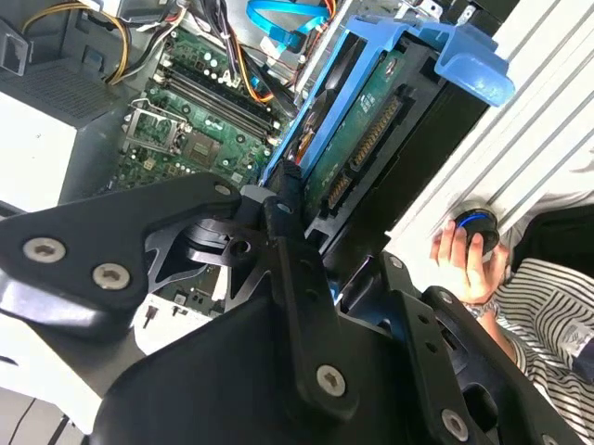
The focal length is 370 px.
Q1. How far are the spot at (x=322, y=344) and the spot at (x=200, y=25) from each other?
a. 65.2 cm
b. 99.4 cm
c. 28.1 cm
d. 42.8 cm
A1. d. 42.8 cm

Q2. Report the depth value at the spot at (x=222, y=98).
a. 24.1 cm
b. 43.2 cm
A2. b. 43.2 cm

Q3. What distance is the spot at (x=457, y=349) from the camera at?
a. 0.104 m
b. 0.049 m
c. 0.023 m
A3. a. 0.104 m

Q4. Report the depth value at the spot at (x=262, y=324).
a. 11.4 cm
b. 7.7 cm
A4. b. 7.7 cm

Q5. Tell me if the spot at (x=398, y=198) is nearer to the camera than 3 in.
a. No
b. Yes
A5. a. No

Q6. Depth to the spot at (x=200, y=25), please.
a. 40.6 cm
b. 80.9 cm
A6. a. 40.6 cm

